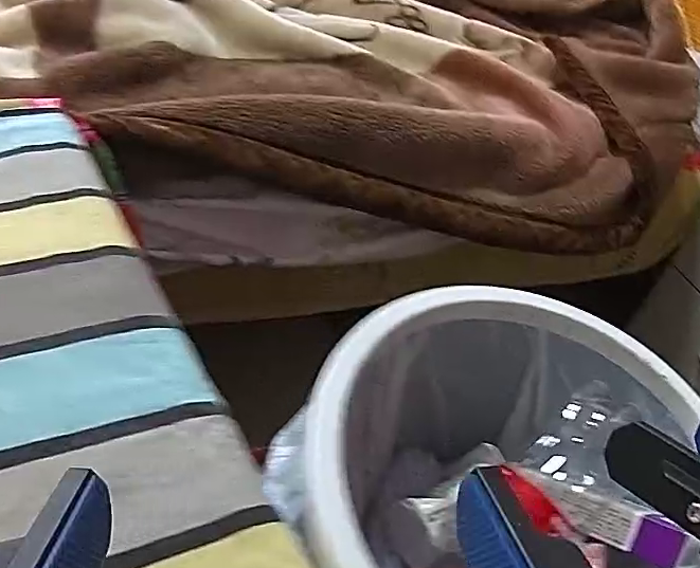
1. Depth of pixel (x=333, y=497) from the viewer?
22.7 centimeters
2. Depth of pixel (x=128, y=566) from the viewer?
19.2 centimeters
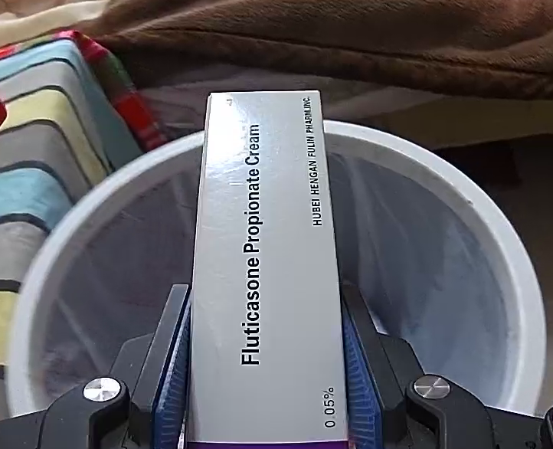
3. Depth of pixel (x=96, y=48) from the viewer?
44.9 centimeters
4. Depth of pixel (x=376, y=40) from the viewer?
47.6 centimeters
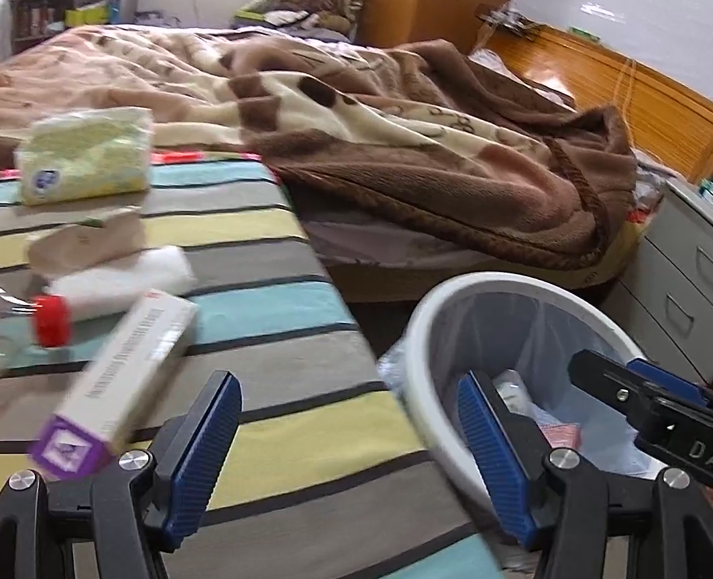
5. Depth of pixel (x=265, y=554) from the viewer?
15.9 centimeters
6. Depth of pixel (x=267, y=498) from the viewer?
18.0 centimeters
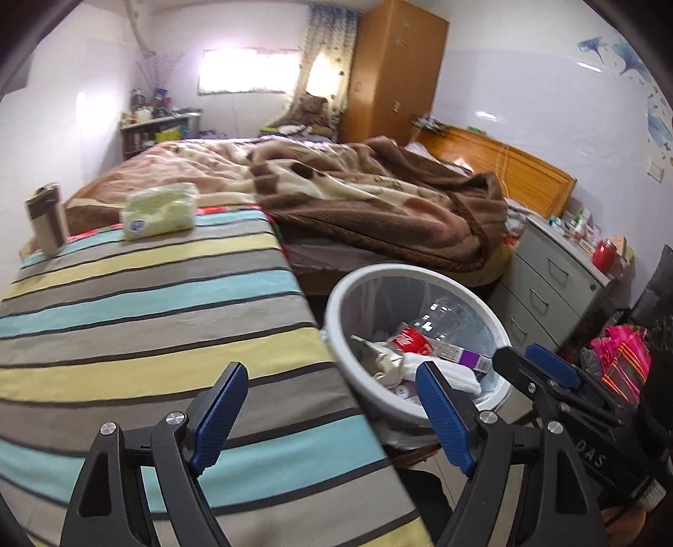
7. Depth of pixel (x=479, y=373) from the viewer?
27.6 centimeters
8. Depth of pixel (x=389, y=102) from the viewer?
160.3 centimeters
